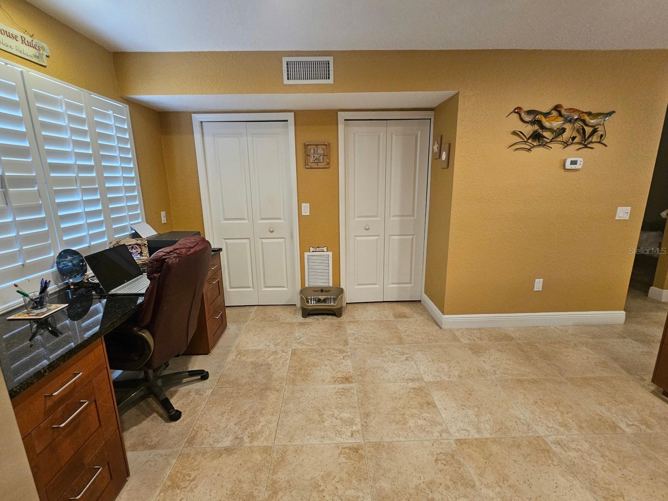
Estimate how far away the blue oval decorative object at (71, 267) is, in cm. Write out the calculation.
Edge pixels: (71, 248), (71, 282)
True size ≈ 19.7 cm
Size in the image = 282 - 248 = 34 px
Focal length ≈ 290 px
Distance = focal length × true size / size in the image = 290 × 19.7 / 34 = 168.0 cm
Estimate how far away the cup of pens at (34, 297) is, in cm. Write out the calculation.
Edge pixels: (13, 284), (50, 284)
True size ≈ 17.9 cm
Size in the image = 50 - 13 = 37 px
Distance = focal length × true size / size in the image = 290 × 17.9 / 37 = 140.3 cm
